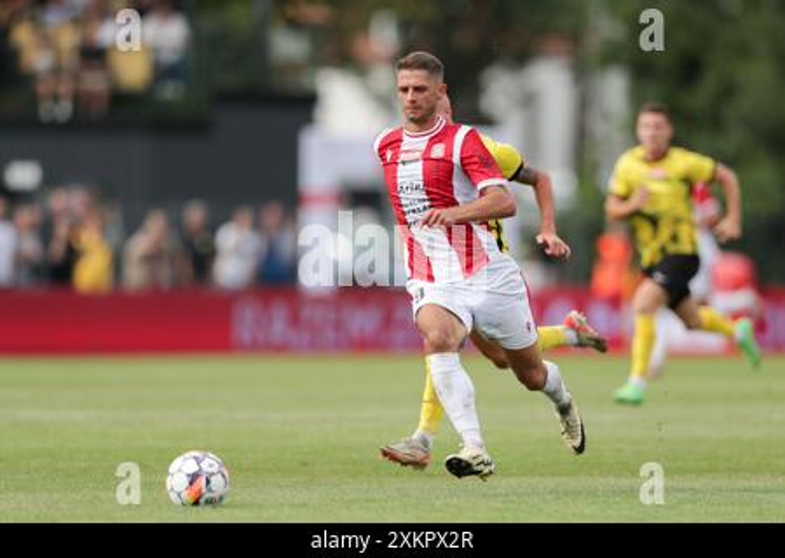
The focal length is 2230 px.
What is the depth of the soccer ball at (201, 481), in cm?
1127.3
